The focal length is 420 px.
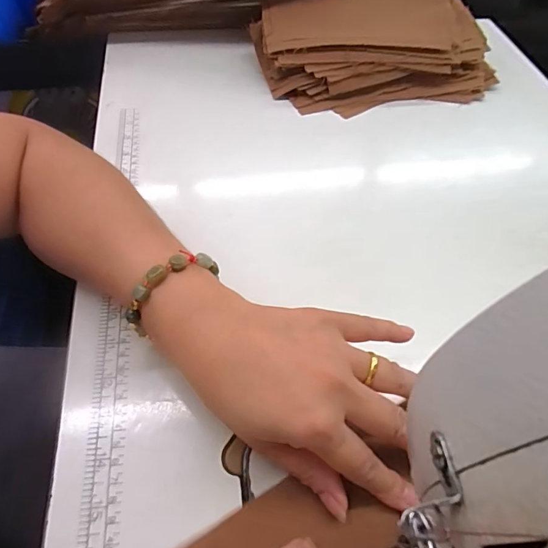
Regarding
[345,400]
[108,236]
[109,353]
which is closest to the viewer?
[345,400]

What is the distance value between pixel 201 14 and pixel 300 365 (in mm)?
489

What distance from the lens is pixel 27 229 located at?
0.292 m

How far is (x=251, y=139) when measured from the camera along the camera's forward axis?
48.6 centimetres

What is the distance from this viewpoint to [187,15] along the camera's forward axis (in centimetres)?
51.7

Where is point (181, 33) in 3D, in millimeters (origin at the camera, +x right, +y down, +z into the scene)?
(-125, -324, 545)

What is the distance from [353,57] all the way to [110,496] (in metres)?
0.468

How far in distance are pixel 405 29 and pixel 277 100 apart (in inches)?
6.54

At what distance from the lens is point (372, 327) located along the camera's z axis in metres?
0.272

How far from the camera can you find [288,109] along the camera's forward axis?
0.471 meters

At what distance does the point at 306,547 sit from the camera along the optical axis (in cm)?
22.9

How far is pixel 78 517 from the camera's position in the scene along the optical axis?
0.235m

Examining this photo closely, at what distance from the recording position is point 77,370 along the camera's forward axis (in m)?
0.281

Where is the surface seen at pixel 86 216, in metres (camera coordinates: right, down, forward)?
(-0.124, -0.038, 0.265)

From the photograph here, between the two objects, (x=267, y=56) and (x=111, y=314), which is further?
(x=267, y=56)

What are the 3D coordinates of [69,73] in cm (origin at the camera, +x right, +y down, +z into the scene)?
(-31.6, -30.9, 61.3)

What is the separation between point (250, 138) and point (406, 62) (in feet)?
0.628

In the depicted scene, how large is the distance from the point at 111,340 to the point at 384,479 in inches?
7.72

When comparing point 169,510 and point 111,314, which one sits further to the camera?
point 111,314

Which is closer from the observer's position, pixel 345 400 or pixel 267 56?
pixel 345 400

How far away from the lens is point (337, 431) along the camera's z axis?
226 millimetres

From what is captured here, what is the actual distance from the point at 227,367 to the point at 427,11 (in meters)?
0.491

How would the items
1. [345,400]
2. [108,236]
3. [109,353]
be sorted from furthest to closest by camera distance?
[109,353]
[108,236]
[345,400]
